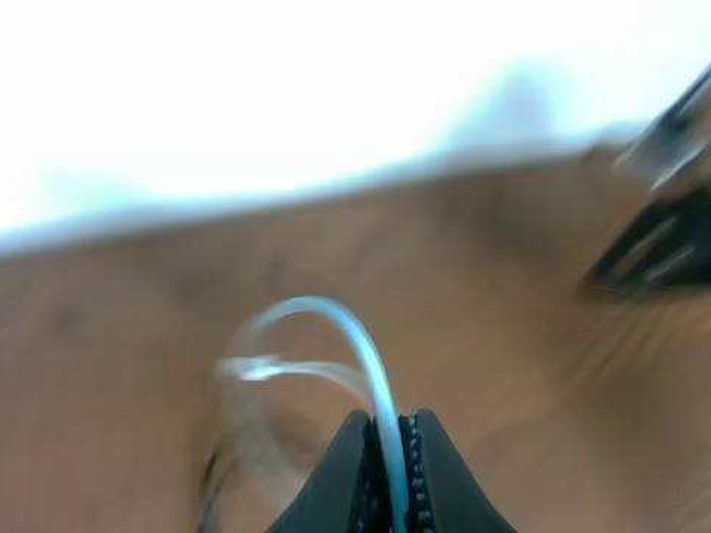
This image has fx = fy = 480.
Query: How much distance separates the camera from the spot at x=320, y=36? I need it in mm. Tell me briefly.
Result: 436 millimeters or so.
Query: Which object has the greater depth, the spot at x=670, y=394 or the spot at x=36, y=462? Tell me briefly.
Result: the spot at x=670, y=394
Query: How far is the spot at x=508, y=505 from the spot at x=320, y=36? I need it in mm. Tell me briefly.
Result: Best guess: 480 millimeters.
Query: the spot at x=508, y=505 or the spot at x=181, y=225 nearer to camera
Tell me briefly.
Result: The spot at x=508, y=505, I think.
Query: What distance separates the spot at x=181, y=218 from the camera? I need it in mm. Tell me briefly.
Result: It's roughly 564 millimeters from the lens.
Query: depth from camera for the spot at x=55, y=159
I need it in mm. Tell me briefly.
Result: The spot at x=55, y=159 sits about 440 millimeters away.
